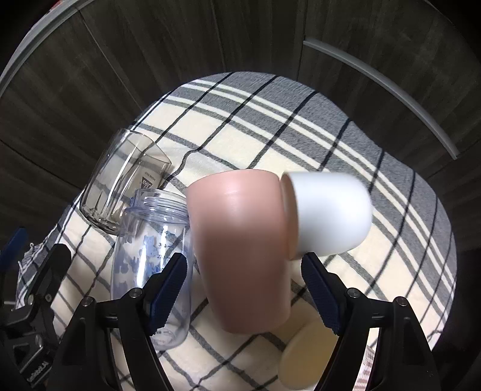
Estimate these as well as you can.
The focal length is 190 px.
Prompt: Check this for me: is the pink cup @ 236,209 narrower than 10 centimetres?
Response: yes

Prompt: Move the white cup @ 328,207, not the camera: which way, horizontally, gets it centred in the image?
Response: left

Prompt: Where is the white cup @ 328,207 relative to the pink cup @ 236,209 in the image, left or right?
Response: right

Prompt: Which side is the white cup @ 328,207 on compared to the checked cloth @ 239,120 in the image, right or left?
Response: right

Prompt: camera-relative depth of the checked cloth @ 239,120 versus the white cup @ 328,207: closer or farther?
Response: farther

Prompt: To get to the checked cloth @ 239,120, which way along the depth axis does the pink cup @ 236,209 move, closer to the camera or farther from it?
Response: farther

